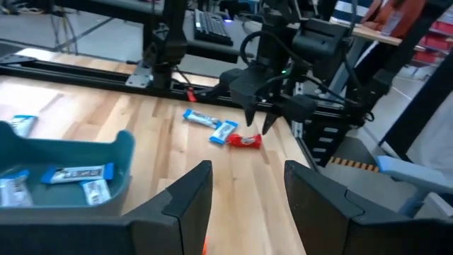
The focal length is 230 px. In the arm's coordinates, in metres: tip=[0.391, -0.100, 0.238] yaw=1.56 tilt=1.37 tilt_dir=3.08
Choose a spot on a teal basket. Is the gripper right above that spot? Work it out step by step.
Teal basket: pixel (27, 153)
Where the gripper would land: below the picture
Error right in the picture ≈ -0.273 m
Error up in the picture ≈ 0.187 m
Picture right, in the arm's axes = (cos(yaw), sin(yaw)) = (cos(1.56), sin(1.56)) = (0.011, 1.000)
Picture up, in the arm's axes = (-sin(yaw), cos(yaw)) = (-1.000, 0.011)
Move = error right × picture right + error up × picture up = -0.273 × (0.011, 1.000) + 0.187 × (-1.000, 0.011) = (-0.190, -0.271) m
Goal = tip + move = (0.391, -0.100) + (-0.190, -0.271) = (0.201, -0.371) m
Length of the move = √((-0.190)² + (-0.271)²) = 0.331 m
Lined up (within 0.02 m)? 0.331 ≥ 0.02, so no
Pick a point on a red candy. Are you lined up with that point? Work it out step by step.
Red candy: pixel (238, 141)
Where the gripper would land: below the picture
Error right in the picture ≈ 0.059 m
Error up in the picture ≈ 0.332 m
Picture right, in the arm's axes = (cos(yaw), sin(yaw)) = (cos(1.56), sin(1.56)) = (0.011, 1.000)
Picture up, in the arm's axes = (-sin(yaw), cos(yaw)) = (-1.000, 0.011)
Move = error right × picture right + error up × picture up = 0.059 × (0.011, 1.000) + 0.332 × (-1.000, 0.011) = (-0.331, 0.063) m
Goal = tip + move = (0.391, -0.100) + (-0.331, 0.063) = (0.060, -0.037) m
Length of the move = √((-0.331)² + 0.063²) = 0.337 m
Lined up (within 0.02 m)? 0.337 ≥ 0.02, so no
